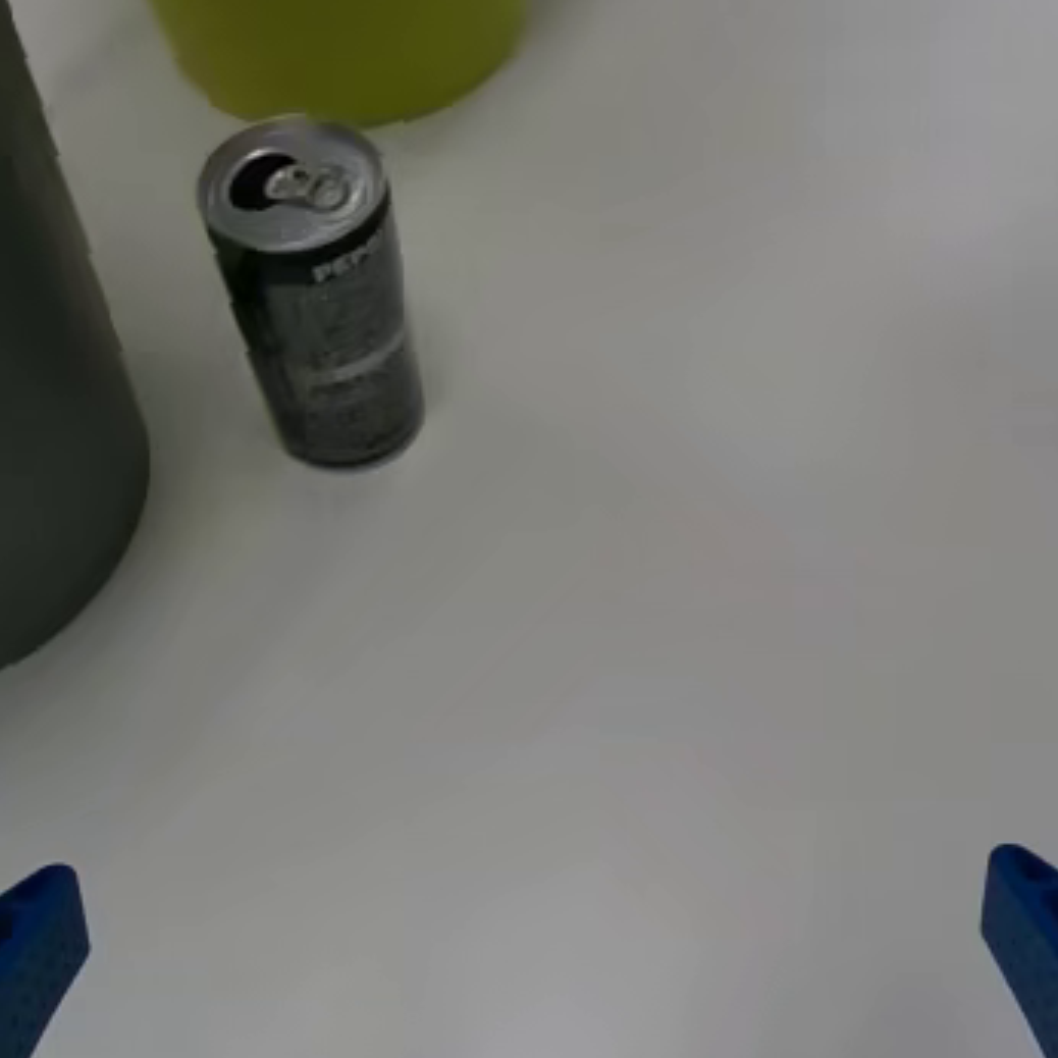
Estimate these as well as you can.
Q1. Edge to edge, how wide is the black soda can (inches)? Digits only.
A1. 2.0

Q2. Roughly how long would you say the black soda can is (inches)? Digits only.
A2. 4.4

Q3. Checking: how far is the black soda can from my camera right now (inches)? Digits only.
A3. 12.8

